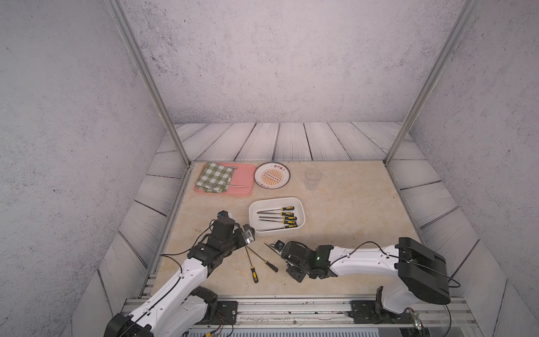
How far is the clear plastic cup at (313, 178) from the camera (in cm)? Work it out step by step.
Endpoints: (313, 168), (313, 189)
True size ≈ 11.0 cm
Size in pixels = 189 - 168 = 21 px
Focal length ≈ 210 px
Depth = focal length * true size / size in pixels = 210 * 11.0 / 21 = 110.0 cm
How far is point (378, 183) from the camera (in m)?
1.139
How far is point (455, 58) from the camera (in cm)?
79.8
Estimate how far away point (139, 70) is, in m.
0.848
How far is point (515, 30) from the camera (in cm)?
59.3
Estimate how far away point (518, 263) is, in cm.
59.8
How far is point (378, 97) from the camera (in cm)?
98.0
